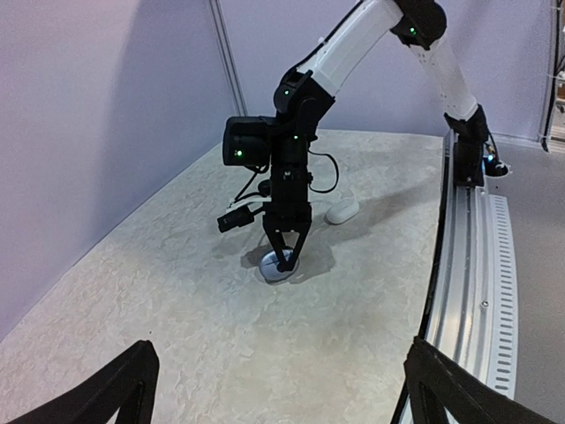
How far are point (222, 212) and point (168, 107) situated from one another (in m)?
0.397

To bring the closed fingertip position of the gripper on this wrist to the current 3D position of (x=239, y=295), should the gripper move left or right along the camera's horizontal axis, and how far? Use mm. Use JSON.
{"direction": "left", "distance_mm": 62}

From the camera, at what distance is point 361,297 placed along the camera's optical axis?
1.318 feet

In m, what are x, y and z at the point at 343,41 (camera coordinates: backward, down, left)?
(-0.368, -0.230, -0.089)

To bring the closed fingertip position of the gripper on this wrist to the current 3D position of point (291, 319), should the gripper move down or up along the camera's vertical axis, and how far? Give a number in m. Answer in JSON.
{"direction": "down", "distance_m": 0.101}

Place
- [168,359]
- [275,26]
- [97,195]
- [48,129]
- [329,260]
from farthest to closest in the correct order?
[275,26], [97,195], [48,129], [329,260], [168,359]

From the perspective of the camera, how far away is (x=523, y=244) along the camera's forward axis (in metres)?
0.392

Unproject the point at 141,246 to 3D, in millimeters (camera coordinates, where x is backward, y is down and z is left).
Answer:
(-601, 82, 299)

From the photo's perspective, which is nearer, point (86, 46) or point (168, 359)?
point (168, 359)

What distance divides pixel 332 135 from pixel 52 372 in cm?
89.1

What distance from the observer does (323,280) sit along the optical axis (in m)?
0.441

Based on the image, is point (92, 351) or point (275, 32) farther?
point (275, 32)

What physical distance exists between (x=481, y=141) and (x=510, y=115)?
27.7 centimetres

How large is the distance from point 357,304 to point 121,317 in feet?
1.268

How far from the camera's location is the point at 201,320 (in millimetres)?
420

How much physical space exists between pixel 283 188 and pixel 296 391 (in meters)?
0.268

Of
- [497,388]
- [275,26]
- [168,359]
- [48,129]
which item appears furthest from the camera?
[275,26]

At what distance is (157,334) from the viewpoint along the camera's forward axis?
409 mm

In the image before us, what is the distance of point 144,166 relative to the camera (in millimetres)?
768

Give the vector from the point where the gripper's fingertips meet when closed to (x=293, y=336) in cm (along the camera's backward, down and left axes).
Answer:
(-28.1, 11.7, -1.8)

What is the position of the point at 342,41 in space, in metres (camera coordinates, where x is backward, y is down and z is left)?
(-0.369, -0.230, -0.086)

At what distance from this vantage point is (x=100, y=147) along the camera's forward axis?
25.22 inches

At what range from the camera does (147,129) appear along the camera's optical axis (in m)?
0.760

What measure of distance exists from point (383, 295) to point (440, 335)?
10.0 cm

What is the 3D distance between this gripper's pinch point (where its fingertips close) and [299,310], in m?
0.327

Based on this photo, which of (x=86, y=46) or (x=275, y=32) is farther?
(x=275, y=32)

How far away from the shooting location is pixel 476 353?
0.284 meters
